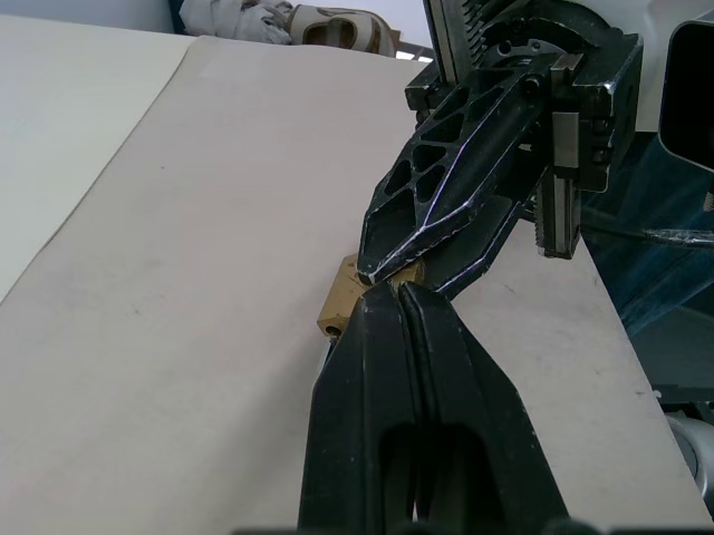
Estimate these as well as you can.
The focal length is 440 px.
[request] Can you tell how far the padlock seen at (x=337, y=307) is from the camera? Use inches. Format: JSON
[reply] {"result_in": 4}
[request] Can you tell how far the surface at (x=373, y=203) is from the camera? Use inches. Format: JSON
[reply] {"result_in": 5}
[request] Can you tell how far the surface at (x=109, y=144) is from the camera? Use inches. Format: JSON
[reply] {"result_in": 13}
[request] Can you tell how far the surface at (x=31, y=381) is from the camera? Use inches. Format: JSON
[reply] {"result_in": 8}
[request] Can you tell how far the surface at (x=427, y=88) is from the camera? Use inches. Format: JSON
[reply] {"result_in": 6}
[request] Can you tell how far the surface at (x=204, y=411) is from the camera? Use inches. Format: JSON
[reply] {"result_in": 8}
